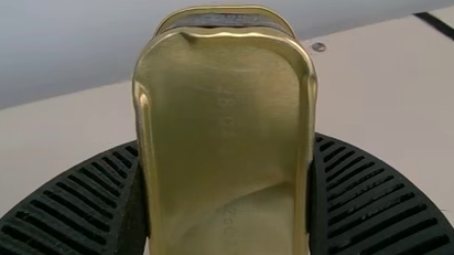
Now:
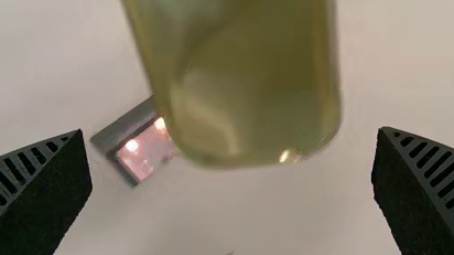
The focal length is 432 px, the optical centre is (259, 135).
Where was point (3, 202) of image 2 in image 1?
on the gripper
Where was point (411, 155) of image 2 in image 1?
on the gripper
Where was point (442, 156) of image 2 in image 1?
on the gripper
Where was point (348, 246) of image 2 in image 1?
out of view
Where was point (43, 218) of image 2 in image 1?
on the gripper
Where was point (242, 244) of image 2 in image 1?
out of view
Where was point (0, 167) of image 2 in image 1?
on the gripper
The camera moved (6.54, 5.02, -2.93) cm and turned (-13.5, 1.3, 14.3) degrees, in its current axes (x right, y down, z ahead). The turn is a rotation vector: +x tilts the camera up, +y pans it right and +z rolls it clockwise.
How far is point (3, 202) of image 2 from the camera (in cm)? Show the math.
Same point in image 1: it moves with the camera, so can't triangulate
Estimated depth ≈ 9.5 cm
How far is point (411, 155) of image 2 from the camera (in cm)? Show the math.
Same point in image 1: it moves with the camera, so can't triangulate
Estimated depth ≈ 10.9 cm
